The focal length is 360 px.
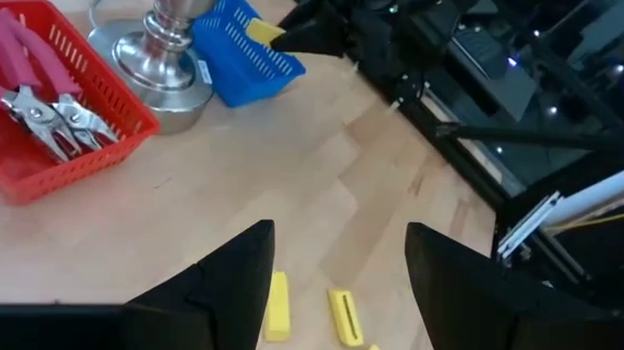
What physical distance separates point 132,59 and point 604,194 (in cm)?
375.8

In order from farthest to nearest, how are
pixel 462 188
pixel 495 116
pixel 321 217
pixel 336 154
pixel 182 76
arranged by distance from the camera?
pixel 495 116 → pixel 462 188 → pixel 336 154 → pixel 321 217 → pixel 182 76

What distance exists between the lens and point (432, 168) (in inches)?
26.42

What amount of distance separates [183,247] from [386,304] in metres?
0.24

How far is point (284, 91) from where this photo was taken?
1.728 ft

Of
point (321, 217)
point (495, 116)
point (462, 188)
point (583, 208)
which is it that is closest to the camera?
point (321, 217)

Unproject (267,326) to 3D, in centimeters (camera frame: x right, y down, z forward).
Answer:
(-3.9, 13.1, 30.7)

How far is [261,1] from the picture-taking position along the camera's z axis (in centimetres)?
63.7

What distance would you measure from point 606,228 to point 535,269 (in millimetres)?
2658

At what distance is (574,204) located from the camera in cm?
313.2

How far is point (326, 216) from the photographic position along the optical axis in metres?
0.43

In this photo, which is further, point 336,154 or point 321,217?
point 336,154

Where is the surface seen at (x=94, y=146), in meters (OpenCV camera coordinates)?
(-0.179, -0.023, 0.287)

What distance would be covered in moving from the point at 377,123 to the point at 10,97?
20.33 inches

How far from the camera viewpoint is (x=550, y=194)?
0.66 metres

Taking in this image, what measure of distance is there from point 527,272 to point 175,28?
781mm

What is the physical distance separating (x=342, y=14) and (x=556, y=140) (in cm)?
47.1

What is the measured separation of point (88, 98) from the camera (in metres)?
0.31

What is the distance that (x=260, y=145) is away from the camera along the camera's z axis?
1.424 feet

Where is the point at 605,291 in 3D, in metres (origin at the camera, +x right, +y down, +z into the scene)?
(0.577, 0.229, 0.706)

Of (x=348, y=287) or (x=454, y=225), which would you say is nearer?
(x=348, y=287)

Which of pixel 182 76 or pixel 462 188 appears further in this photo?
pixel 462 188

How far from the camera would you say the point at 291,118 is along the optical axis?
50.0cm
